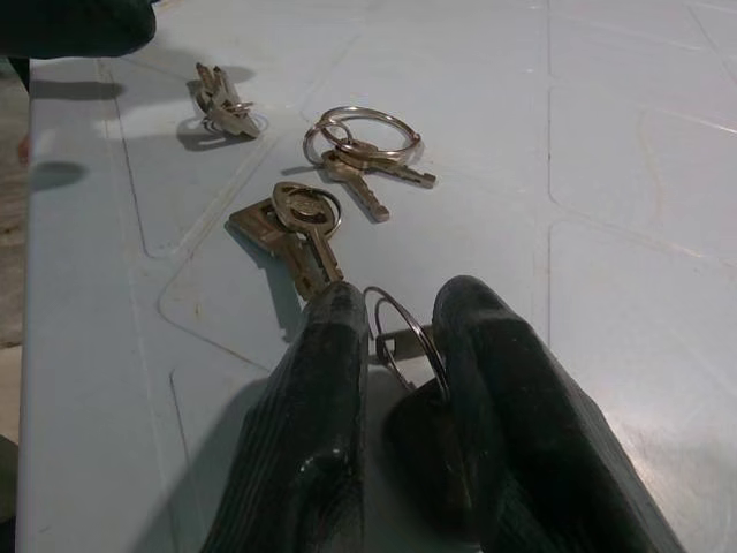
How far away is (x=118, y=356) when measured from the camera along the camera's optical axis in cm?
11.8

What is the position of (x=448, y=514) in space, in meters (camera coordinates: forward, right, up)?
(0.095, 0.017, -0.049)

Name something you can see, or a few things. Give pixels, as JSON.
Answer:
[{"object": "thin key ring", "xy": [405, 334]}]

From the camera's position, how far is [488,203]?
172 millimetres

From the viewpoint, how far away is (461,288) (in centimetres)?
9.9

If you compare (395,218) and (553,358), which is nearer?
(553,358)

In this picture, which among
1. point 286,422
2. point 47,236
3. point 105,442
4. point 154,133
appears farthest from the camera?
point 154,133

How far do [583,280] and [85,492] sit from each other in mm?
145

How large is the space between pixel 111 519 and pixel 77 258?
3.01 inches

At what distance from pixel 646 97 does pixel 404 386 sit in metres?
0.229

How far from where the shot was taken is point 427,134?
199 millimetres

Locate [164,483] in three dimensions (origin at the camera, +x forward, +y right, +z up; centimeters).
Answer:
(9.9, -4.3, -4.5)

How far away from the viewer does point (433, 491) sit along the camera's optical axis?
0.096 m

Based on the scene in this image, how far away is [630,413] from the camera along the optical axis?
0.393 feet

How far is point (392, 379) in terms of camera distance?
0.405ft

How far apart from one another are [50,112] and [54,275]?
0.290ft

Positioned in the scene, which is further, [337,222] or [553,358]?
[337,222]

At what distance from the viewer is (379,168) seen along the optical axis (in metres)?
0.177
